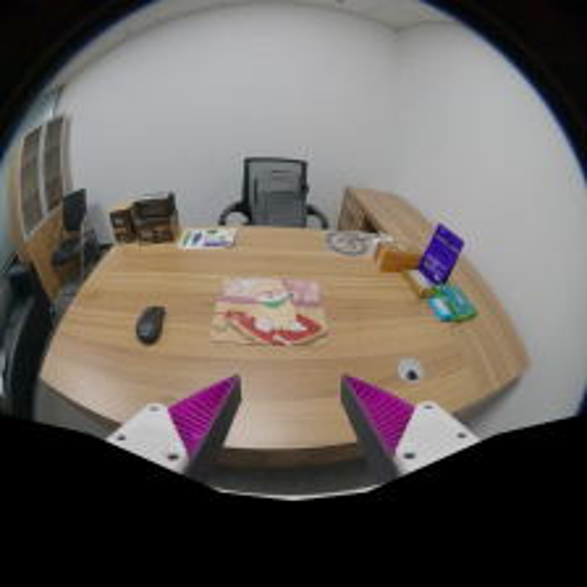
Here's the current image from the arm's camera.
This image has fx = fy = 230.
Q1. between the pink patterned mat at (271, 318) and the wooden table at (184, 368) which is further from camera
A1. the pink patterned mat

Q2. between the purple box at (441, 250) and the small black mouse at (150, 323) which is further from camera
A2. the purple box

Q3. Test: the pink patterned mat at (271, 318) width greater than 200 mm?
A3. yes

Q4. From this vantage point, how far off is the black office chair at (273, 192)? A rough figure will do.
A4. approximately 1.30 m

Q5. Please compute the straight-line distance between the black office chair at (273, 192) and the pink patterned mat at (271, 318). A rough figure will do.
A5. approximately 1.03 m

